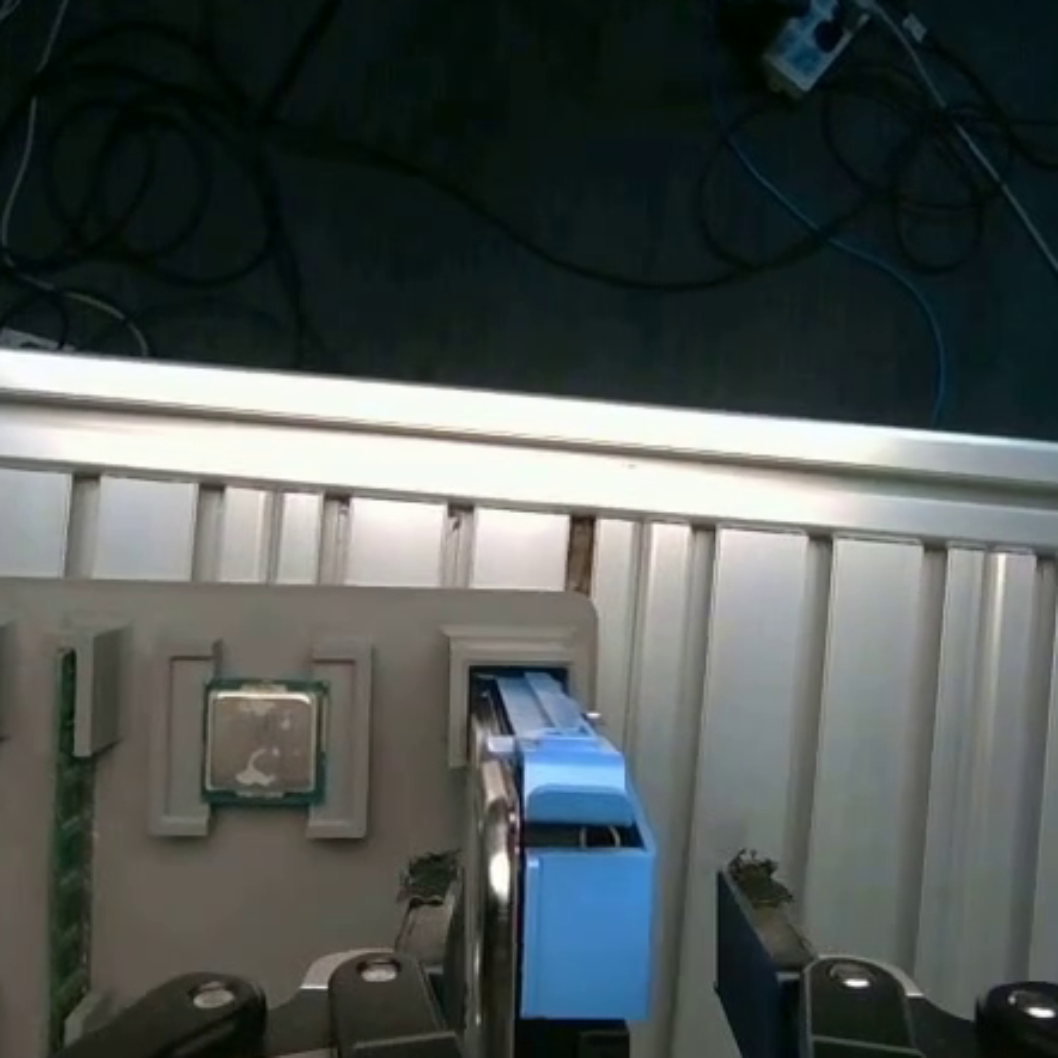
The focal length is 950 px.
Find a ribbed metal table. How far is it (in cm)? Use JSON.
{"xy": [941, 714], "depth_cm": 31.3}
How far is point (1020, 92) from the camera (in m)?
1.144
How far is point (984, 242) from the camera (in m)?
1.143
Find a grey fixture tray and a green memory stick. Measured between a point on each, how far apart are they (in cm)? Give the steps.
Grey fixture tray: pixel (369, 630), depth ≈ 29.3 cm
Green memory stick: pixel (68, 836), depth ≈ 26.9 cm
Gap across the image ≈ 10.1 cm
Depth gap = 29.3 - 26.9 = 2.4 cm
Straight-line distance = √(gap across the image² + depth gap²) = √(10.1² + 2.4²) = 10.4 cm
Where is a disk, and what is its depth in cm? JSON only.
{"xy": [558, 774], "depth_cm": 14.7}
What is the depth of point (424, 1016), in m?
0.100
